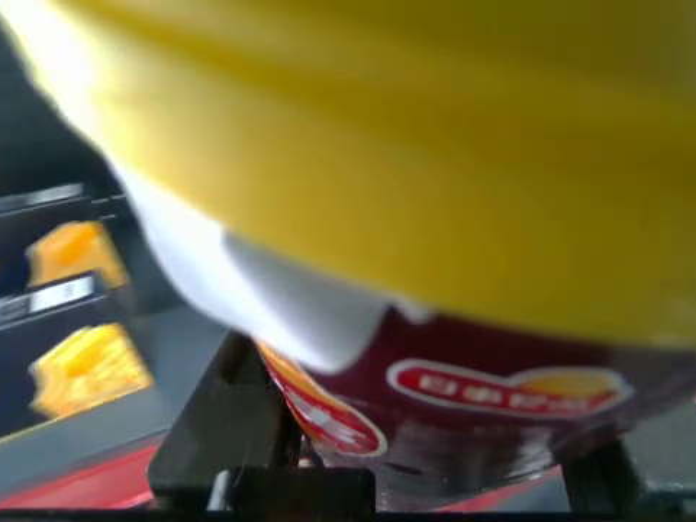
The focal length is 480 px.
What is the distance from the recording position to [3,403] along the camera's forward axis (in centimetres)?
33.0

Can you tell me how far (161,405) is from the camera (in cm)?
37.1

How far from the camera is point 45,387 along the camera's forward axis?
1.109 ft

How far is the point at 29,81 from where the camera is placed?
0.397 metres

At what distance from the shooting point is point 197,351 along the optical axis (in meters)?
0.405

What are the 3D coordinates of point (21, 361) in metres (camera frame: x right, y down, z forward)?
(-0.211, 0.066, 0.318)

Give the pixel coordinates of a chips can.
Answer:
(499, 392)

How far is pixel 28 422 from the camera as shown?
34.9cm

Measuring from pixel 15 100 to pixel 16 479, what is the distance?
290 mm

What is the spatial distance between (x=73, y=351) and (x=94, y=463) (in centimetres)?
8.2

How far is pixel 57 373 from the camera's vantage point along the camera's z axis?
0.335 m

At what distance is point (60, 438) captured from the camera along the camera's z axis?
1.158 ft

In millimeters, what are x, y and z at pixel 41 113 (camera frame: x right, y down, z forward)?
(-256, -123, 413)

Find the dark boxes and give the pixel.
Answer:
(48, 303)
